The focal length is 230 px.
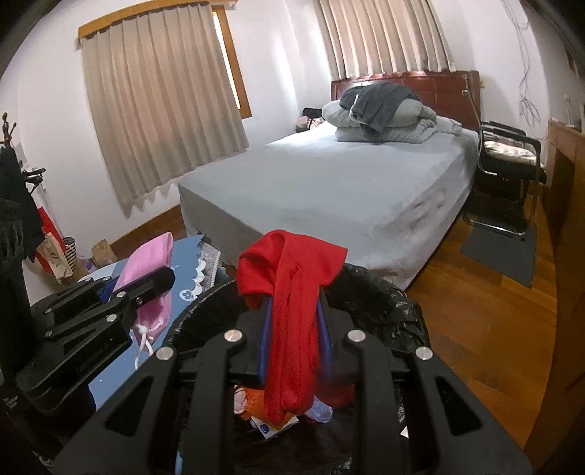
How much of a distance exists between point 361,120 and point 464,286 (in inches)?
41.49

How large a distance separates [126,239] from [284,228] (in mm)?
2079

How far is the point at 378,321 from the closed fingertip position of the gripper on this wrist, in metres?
0.174

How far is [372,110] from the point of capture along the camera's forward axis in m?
1.070

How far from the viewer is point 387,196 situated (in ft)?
1.981

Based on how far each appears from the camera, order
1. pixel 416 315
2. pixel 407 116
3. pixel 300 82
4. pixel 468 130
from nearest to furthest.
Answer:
pixel 416 315 < pixel 407 116 < pixel 468 130 < pixel 300 82

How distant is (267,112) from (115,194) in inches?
76.65

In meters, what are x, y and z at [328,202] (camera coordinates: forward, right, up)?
(0.632, 0.100, 0.105)

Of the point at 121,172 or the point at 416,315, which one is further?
the point at 121,172

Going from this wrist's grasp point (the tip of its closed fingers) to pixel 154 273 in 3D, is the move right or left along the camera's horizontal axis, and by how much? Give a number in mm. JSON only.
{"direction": "left", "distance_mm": 99}

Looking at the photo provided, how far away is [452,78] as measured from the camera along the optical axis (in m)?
1.166

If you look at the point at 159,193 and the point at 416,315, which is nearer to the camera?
the point at 416,315

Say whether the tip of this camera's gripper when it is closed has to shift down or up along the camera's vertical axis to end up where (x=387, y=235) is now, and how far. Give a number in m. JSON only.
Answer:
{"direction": "up", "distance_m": 0.046}

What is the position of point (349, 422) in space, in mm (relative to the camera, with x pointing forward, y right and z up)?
(226, 76, -252)

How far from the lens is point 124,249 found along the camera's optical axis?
1.827m

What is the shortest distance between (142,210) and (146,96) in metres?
1.154

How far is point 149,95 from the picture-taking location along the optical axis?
57.80 inches

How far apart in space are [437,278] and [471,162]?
0.903 m

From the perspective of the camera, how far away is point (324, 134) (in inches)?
72.28

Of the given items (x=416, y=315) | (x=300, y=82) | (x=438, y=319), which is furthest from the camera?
(x=300, y=82)

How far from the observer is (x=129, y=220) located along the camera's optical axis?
1.817m

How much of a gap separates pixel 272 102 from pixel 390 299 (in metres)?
2.815

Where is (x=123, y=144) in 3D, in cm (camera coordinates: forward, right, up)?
(147.8, -157.6, 87.9)

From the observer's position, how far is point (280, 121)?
2.556 metres

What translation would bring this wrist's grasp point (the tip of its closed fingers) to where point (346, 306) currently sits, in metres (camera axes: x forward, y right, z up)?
(0.191, 0.077, -0.063)

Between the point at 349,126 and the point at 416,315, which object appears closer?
the point at 416,315

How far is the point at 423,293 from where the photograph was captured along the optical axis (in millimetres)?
786
